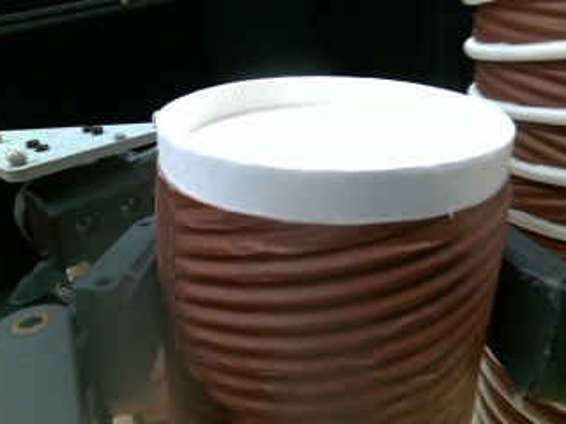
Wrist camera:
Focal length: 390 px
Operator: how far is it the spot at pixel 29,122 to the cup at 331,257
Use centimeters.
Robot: About 120.4 cm apart.
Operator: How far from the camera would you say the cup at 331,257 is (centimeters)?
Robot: Looks like 5.6 cm.
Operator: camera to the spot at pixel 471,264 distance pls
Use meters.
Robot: I'd say 0.064 m.
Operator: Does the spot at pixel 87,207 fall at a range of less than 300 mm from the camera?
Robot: yep
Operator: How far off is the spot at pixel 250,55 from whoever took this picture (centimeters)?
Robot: The spot at pixel 250,55 sits about 119.5 cm away.
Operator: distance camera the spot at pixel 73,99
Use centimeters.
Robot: I'd say 104.1 cm.
